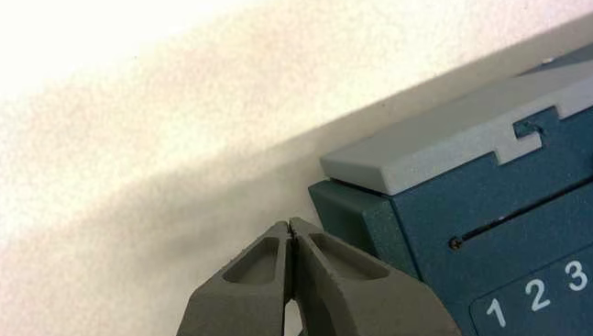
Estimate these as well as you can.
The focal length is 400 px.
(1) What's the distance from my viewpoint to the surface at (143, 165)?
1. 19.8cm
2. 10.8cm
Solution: 1.
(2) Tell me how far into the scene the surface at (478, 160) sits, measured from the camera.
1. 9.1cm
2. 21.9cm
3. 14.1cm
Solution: 3.
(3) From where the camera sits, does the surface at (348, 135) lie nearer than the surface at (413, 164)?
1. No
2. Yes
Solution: 1.
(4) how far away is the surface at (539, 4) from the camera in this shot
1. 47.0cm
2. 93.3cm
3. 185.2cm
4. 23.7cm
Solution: 4.
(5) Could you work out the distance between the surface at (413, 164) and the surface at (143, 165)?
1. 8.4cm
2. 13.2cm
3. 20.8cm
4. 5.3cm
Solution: 2.
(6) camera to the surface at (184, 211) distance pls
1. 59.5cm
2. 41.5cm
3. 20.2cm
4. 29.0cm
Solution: 3.
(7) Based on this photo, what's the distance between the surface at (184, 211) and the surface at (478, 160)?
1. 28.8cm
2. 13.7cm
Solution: 2.
